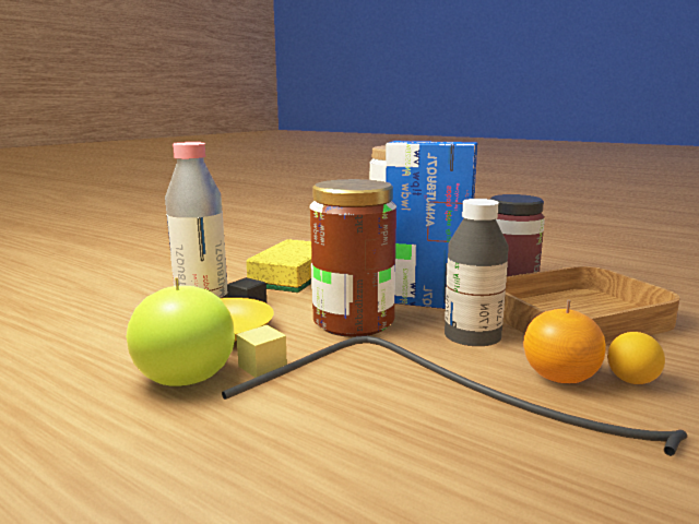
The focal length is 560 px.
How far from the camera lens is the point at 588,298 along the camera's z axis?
60.6cm

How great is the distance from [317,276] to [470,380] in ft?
0.558

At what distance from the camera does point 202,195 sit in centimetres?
54.6

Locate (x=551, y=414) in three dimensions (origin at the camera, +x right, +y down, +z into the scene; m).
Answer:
(0.138, 0.104, 0.382)

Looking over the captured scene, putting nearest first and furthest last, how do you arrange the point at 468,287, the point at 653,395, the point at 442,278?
the point at 653,395, the point at 468,287, the point at 442,278

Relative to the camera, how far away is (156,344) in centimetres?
39.6

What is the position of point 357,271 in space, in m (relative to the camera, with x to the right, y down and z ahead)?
(0.007, 0.008, 0.496)

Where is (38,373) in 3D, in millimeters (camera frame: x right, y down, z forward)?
(-251, 90, 454)

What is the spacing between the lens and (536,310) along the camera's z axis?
1.655 feet

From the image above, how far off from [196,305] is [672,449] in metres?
0.333

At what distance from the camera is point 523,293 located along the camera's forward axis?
607 mm

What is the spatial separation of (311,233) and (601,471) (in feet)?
0.988

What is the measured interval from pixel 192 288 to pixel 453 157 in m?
0.276

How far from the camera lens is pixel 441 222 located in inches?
22.14

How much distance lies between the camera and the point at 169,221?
556mm

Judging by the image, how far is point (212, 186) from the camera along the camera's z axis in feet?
1.828

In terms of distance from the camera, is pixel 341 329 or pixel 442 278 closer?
pixel 341 329

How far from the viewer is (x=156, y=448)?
0.357 m

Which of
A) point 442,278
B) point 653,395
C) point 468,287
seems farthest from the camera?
point 442,278

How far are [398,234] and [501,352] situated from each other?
0.164 metres

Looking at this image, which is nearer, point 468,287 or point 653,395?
point 653,395

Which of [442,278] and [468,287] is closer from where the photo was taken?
[468,287]

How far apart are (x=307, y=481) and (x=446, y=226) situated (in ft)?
1.028
